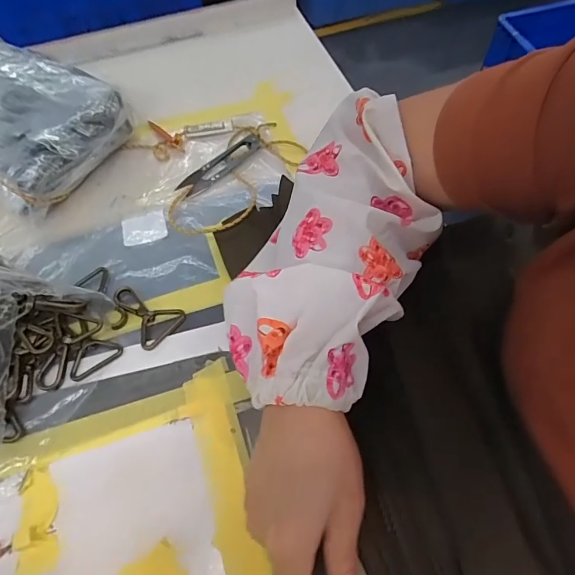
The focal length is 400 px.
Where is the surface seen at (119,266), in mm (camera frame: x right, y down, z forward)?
(-151, -18, 368)

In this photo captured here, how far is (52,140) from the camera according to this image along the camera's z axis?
0.387 metres

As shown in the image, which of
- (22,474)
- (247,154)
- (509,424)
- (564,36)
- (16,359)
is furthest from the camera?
(564,36)

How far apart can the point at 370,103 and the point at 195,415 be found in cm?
24.5

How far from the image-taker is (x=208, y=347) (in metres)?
0.325

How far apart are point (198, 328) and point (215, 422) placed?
0.259 ft

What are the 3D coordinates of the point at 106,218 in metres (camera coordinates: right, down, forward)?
(-0.181, -0.069, 0.413)

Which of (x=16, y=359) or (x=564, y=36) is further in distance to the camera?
(x=564, y=36)

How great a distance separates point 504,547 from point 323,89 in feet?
1.611

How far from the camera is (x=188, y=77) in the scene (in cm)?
59.5

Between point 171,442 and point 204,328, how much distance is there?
0.090 m

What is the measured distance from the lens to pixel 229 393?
0.996ft

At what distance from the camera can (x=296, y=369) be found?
0.204m

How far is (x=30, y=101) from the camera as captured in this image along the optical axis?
39.2 centimetres

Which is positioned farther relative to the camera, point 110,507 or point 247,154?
point 247,154

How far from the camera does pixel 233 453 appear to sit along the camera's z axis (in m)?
0.283

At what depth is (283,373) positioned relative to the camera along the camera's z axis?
0.668ft

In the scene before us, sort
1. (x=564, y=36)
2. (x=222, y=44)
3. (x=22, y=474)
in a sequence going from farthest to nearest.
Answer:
(x=564, y=36) → (x=222, y=44) → (x=22, y=474)

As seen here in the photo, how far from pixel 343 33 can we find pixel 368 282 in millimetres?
2235

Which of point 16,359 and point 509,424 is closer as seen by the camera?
point 509,424

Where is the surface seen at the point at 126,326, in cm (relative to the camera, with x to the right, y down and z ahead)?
(-13.3, 3.3, 33.9)

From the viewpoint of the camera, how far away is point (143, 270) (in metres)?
0.369
